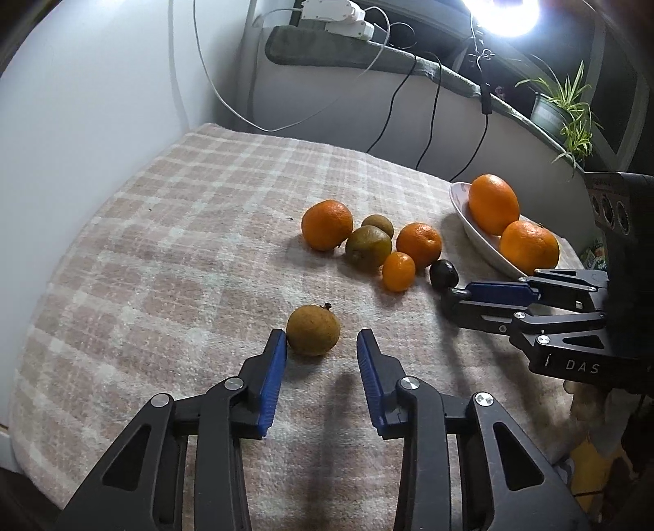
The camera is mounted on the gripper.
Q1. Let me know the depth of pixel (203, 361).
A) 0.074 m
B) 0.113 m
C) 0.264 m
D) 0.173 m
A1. B) 0.113 m

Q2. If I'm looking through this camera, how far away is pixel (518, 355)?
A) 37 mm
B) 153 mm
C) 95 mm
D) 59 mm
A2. B) 153 mm

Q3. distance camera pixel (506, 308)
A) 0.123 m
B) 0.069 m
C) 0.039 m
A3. A) 0.123 m

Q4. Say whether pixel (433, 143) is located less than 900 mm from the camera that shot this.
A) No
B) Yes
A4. B) Yes

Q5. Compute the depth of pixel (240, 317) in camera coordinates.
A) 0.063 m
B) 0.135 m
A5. B) 0.135 m

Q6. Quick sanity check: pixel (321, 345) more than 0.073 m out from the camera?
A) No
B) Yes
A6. B) Yes

